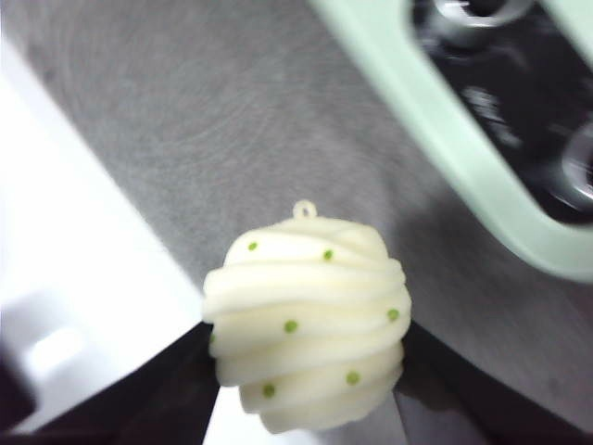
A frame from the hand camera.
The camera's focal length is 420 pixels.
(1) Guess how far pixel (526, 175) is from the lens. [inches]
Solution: 6.7in.
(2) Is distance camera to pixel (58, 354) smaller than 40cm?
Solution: Yes.
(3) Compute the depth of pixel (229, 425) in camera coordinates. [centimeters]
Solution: 24.3cm.
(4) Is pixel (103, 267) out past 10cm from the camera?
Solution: Yes.
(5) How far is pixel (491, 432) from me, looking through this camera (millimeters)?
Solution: 66mm.
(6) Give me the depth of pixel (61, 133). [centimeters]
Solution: 24.8cm.
